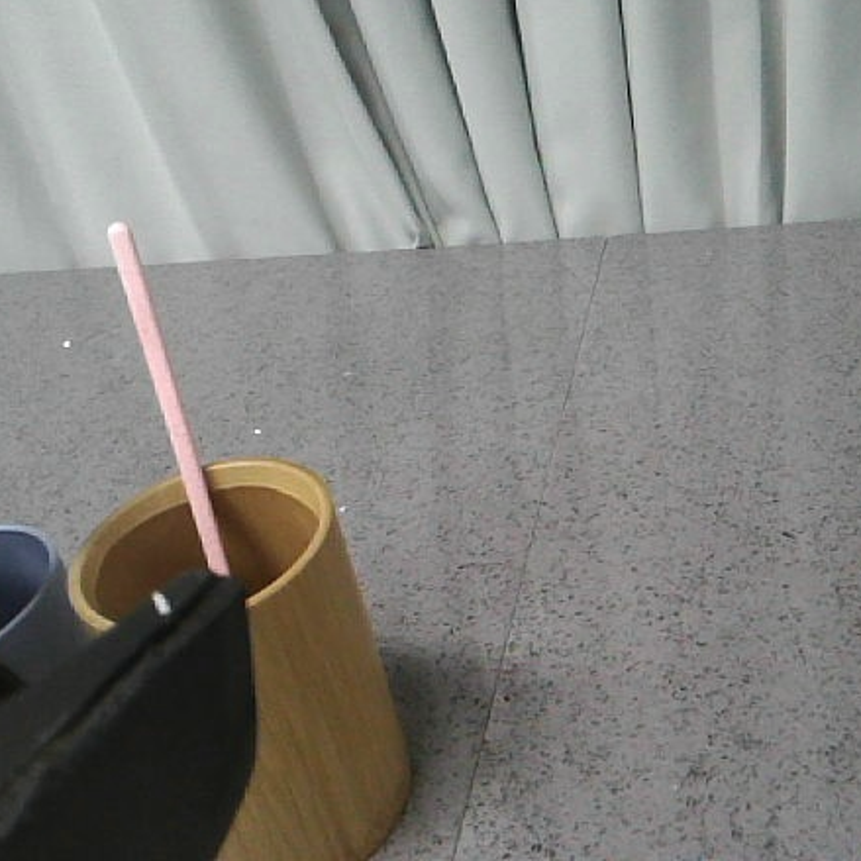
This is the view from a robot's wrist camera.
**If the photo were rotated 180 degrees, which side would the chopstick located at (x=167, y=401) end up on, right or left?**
Right.

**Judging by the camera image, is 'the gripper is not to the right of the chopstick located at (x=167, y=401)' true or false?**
False.

